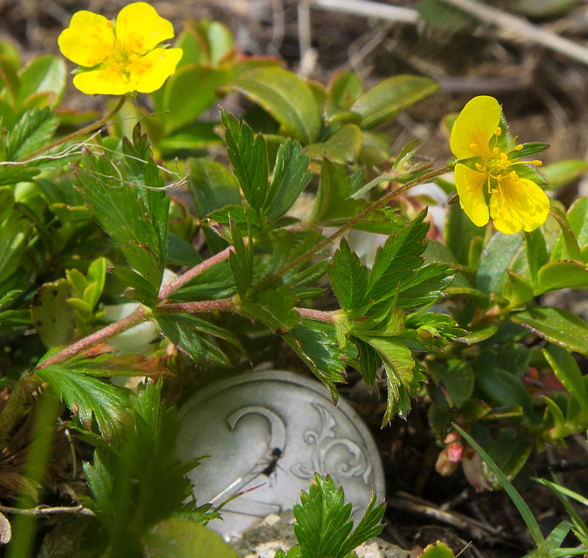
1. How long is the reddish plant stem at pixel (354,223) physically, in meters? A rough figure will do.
Looks like 0.02 m.
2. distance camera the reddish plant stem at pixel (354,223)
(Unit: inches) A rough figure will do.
3 in or so.
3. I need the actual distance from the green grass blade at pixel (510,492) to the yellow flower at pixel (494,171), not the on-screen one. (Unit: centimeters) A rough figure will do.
Straight line: 3 cm.
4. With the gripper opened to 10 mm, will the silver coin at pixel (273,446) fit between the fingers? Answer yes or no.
No
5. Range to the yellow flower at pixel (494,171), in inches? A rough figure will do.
Maybe 3 in.
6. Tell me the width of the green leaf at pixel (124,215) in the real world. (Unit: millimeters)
My estimate is 7 mm.
